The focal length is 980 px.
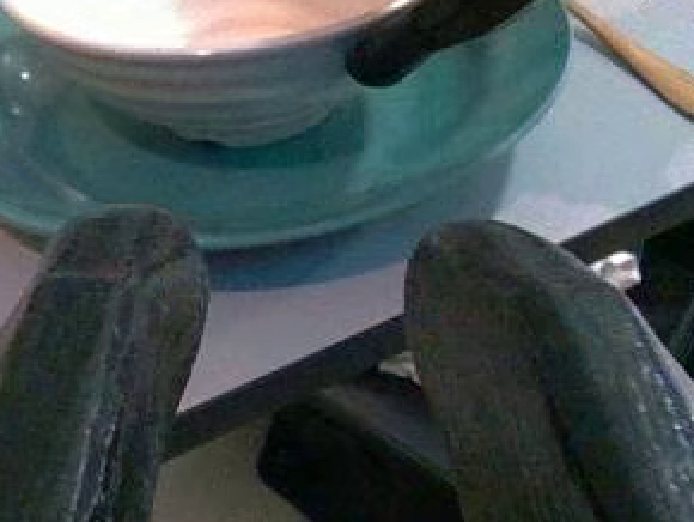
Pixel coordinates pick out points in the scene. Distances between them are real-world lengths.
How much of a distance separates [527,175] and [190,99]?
0.381 feet

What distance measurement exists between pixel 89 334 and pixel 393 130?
0.873ft

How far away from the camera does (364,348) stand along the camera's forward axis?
11.22 inches

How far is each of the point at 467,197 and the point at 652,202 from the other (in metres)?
0.055

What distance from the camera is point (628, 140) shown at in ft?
1.103

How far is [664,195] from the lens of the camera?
31.6cm

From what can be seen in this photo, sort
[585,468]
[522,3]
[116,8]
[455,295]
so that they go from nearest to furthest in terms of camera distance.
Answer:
[585,468] → [455,295] → [522,3] → [116,8]

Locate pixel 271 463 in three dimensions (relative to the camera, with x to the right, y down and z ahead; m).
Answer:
(-0.071, 0.186, 0.921)

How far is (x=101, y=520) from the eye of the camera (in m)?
0.061

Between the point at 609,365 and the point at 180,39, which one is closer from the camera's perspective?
the point at 609,365

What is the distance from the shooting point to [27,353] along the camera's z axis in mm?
68

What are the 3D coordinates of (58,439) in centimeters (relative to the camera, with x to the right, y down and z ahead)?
(-1.8, 1.1, 6.2)

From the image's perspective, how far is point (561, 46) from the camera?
330 mm

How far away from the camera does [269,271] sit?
297 millimetres

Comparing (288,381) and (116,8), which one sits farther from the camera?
(116,8)

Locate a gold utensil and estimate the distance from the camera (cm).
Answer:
(652, 68), 36.0 cm

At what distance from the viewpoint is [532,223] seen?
0.309m

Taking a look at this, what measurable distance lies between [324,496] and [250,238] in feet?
2.160
